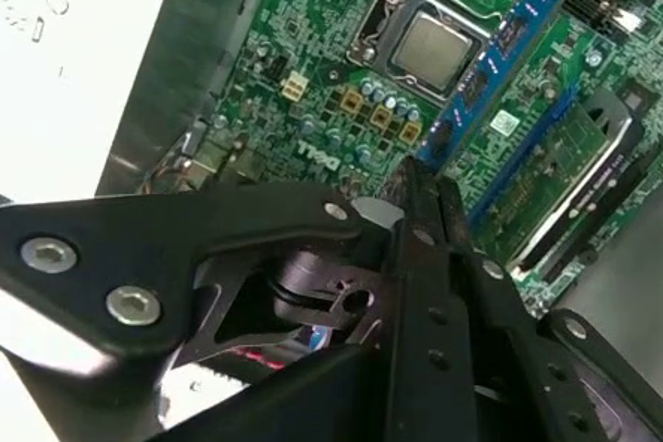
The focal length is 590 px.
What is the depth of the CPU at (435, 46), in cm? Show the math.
Real span ~ 3.0 cm
Edge pixels: (418, 78), (447, 26)
Apparent span = sqrt((447 - 418)**2 + (78 - 26)**2) = 60 px
Distance from the camera = focal length * real span / apparent span = 590 * 3.0 / 60 = 29.5 cm
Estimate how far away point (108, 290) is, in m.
0.07
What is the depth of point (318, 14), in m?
0.30
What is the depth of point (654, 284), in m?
0.31
